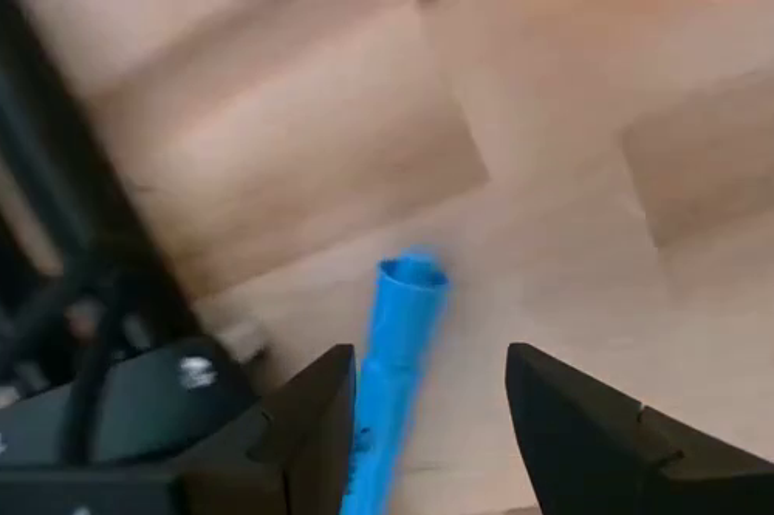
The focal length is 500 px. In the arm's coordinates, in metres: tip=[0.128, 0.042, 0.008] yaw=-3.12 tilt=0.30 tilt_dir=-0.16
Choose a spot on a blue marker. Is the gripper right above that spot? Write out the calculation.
Blue marker: at (395, 371)
Spot straight below the gripper: (457, 323)
Error right in the picture ≈ -0.013 m
Error up in the picture ≈ -0.009 m
Picture right, in the arm's axes = (cos(yaw), sin(yaw)) = (cos(-3.12), sin(-3.12)) = (-1.000, -0.022)
Picture up, in the arm's axes = (-sin(yaw), cos(yaw)) = (0.022, -1.000)
Move = error right × picture right + error up × picture up = -0.013 × (-1.000, -0.022) + (-0.009) × (0.022, -1.000) = (0.013, 0.009) m
New position = tip + move = (0.128, 0.042) + (0.013, 0.009) = (0.141, 0.051) m
Distance to move = √(0.013² + 0.009²) = 0.016 m
Lined up (within 0.02 m)? 0.016 < 0.02, so yes
